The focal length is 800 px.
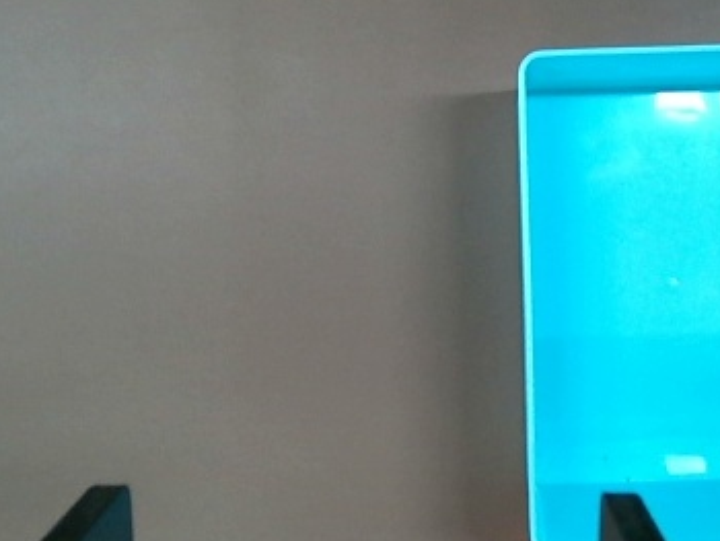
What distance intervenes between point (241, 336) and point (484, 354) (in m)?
0.183

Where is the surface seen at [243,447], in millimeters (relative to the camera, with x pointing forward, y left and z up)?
(622, 87, -133)

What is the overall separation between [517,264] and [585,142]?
0.103 m

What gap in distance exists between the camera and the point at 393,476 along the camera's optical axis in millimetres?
613

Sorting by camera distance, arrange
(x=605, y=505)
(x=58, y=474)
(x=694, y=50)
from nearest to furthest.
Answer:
1. (x=605, y=505)
2. (x=694, y=50)
3. (x=58, y=474)

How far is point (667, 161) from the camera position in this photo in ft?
1.876

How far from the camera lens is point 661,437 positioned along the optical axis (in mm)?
591

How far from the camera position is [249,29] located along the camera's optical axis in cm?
59.2

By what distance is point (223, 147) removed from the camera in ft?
1.975

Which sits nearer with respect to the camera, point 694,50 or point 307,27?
point 694,50

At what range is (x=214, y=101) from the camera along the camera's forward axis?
0.600 m

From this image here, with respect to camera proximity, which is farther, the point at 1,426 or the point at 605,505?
the point at 1,426

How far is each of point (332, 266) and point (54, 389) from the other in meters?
0.233

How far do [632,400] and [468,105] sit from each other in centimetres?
25.3

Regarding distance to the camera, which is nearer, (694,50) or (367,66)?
(694,50)

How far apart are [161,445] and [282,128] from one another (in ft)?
0.846

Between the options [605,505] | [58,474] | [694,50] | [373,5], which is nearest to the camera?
[605,505]

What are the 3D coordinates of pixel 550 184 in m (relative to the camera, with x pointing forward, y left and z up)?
(0.581, -0.142, 0.064)

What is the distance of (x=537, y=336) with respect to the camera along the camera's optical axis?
0.592m

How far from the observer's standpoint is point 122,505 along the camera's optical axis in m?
0.151

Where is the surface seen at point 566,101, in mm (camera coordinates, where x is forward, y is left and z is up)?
(575, -154, 125)

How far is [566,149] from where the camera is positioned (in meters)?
0.578

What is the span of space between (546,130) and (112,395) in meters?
0.384
